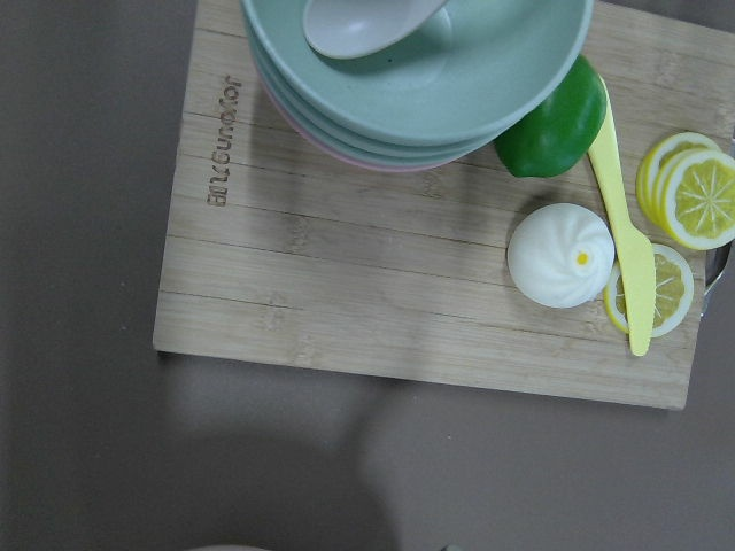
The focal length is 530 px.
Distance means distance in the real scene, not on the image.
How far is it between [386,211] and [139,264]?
0.145m

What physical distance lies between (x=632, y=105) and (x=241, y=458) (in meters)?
0.322

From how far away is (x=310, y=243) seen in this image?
0.990 feet

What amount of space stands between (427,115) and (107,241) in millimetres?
195

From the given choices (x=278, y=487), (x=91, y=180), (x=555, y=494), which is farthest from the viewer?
(x=555, y=494)

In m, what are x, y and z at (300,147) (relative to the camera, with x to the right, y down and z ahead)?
(-0.038, -0.071, 0.296)

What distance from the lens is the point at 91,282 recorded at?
30.2 cm

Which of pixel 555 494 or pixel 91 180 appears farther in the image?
pixel 555 494

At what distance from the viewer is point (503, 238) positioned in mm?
317

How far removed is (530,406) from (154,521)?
0.242m

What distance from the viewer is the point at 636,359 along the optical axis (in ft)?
1.103

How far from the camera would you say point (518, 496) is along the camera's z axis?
1.139ft

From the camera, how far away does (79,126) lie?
0.295 metres

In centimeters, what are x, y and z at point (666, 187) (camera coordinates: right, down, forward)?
(17.8, -5.2, 31.7)

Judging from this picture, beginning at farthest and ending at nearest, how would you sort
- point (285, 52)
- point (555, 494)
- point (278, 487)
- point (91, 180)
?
1. point (555, 494)
2. point (278, 487)
3. point (91, 180)
4. point (285, 52)

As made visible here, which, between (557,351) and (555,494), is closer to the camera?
(557,351)

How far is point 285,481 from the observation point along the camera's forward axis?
0.326 m

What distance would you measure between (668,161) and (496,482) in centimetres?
22.8

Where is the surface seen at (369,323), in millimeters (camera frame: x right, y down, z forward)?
(0, 29, 310)

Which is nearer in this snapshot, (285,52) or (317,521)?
(285,52)

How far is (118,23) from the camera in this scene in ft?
0.963

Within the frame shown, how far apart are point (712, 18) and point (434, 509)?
36.6cm

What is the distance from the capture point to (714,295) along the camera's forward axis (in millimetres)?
354
